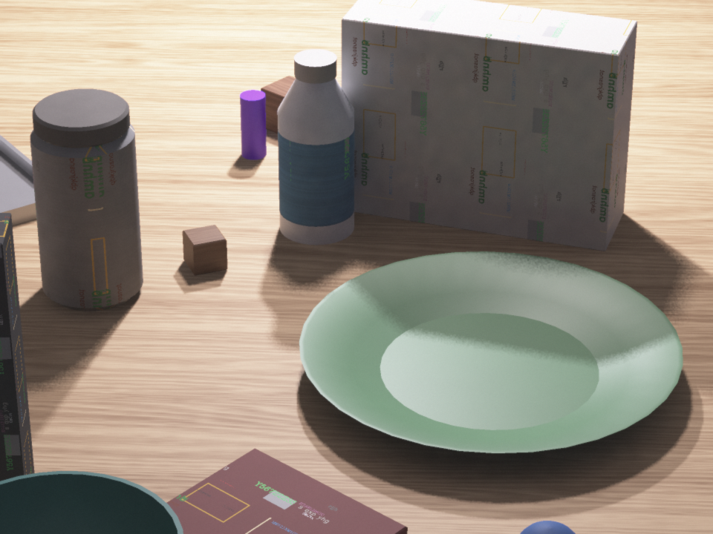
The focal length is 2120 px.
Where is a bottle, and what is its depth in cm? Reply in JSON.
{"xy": [316, 153], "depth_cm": 149.0}
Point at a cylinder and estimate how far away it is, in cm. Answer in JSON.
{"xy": [253, 124], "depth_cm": 163.0}
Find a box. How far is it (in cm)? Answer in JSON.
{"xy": [490, 116], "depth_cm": 149.5}
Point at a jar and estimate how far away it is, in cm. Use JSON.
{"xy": [86, 199], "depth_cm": 139.5}
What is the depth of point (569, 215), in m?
1.51
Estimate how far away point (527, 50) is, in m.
1.46
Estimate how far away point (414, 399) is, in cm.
134.2
